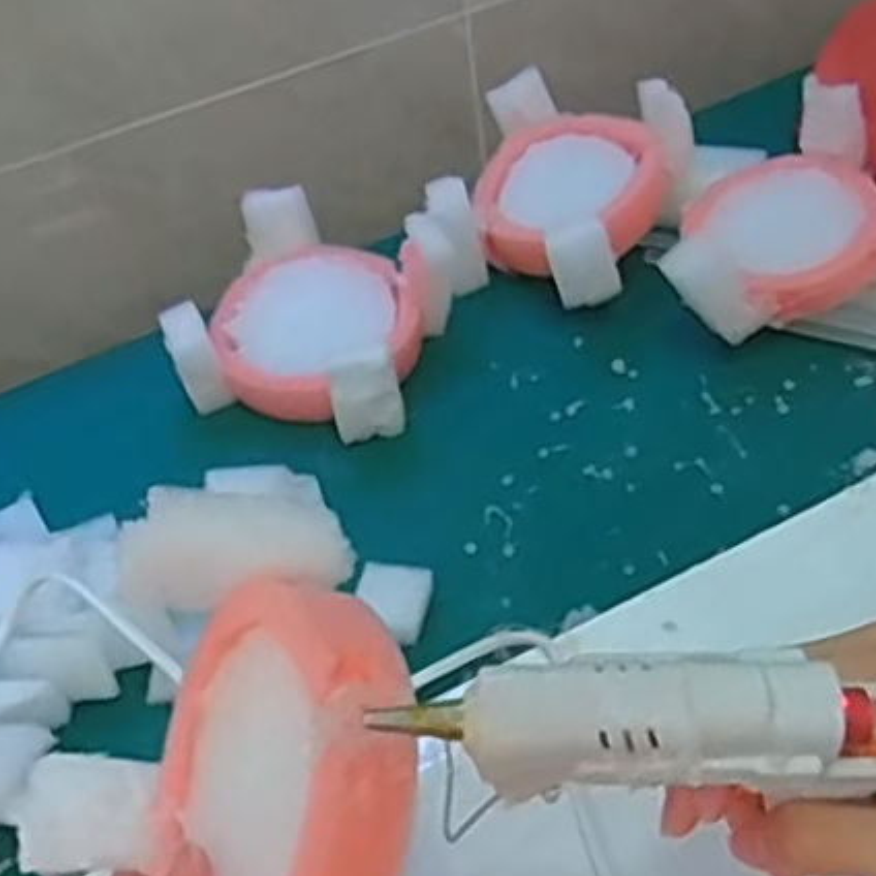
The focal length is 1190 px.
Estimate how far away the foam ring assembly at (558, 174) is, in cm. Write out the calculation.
Edges: (429, 184), (684, 184)
True span ≈ 13.3 cm
Span in pixels = 684 − 429 = 255 px
Depth = focal length × true span ÷ span in pixels = 1190 × 13.3 ÷ 255 = 62.1 cm
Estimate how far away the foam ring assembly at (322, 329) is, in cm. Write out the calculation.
Edges: (158, 320), (405, 420)
True span ≈ 13.1 cm
Span in pixels = √((405 − 158)² + (420 − 320)²) = 266 px
Depth = focal length × true span ÷ span in pixels = 1190 × 13.1 ÷ 266 = 58.6 cm
